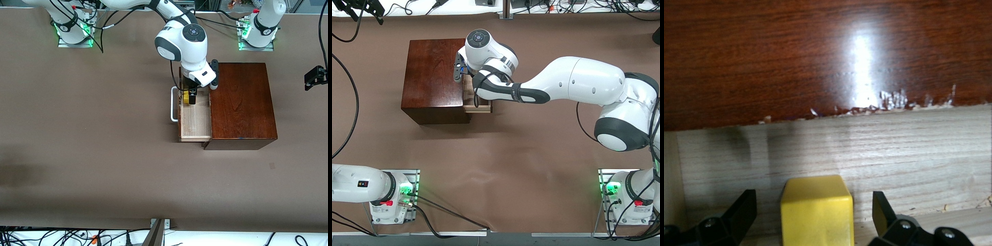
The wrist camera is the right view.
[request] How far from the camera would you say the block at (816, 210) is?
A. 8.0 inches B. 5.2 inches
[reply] B. 5.2 inches
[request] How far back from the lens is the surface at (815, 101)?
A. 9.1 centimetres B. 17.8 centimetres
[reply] A. 9.1 centimetres
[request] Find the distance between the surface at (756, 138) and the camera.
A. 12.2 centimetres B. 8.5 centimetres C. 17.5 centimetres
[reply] C. 17.5 centimetres
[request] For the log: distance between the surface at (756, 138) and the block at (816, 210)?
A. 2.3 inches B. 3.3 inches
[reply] B. 3.3 inches
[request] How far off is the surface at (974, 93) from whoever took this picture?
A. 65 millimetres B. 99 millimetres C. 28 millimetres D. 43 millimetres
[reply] B. 99 millimetres
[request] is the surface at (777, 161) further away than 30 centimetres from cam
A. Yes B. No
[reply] B. No
